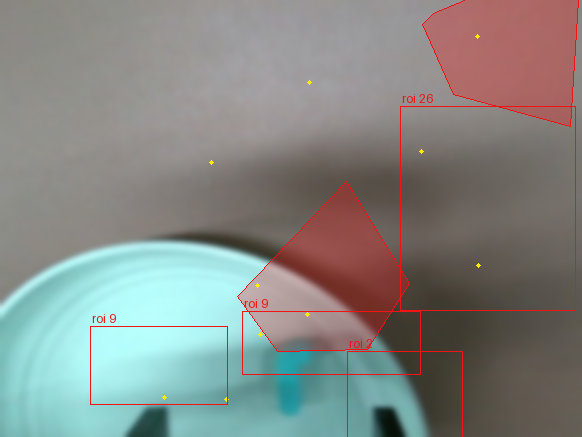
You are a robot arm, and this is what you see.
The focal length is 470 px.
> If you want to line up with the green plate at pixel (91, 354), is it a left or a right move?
left
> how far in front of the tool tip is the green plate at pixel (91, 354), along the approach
around 4cm
